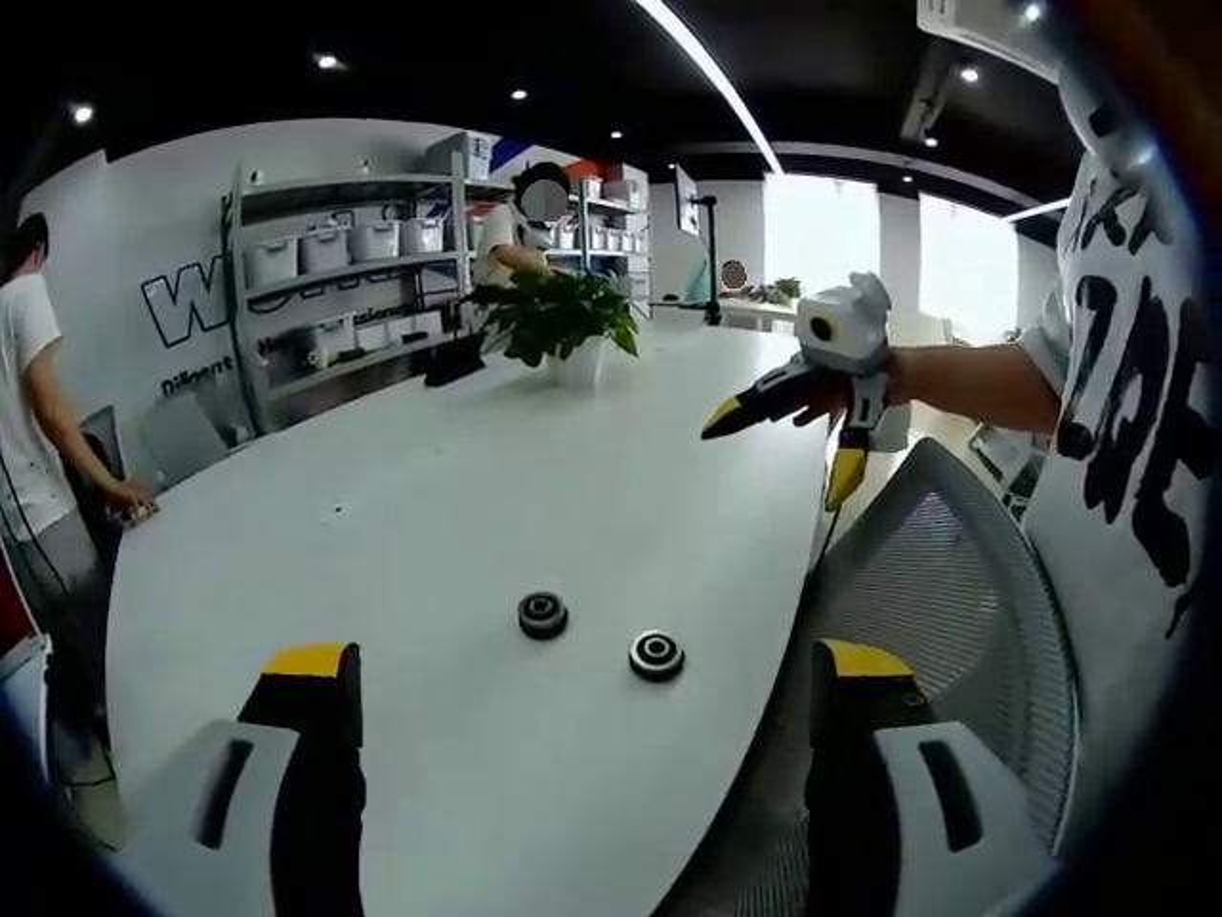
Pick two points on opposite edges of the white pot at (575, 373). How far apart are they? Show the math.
Actual span ≈ 12.6 cm
Opposite edges: (548, 363), (600, 363)
Apparent span = 600 - 548 = 52 px
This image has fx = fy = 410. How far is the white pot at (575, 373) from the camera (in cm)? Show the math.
Distance = focal length · actual span / apparent span = 410 · 12.6 / 52 = 99.3 cm
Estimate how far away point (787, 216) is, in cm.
410.3
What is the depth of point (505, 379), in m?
1.083
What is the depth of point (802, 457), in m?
0.608
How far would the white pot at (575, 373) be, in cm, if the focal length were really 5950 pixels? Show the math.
Distance = focal length · actual span / apparent span = 5950 · 12.6 / 52 = 1441.7 cm
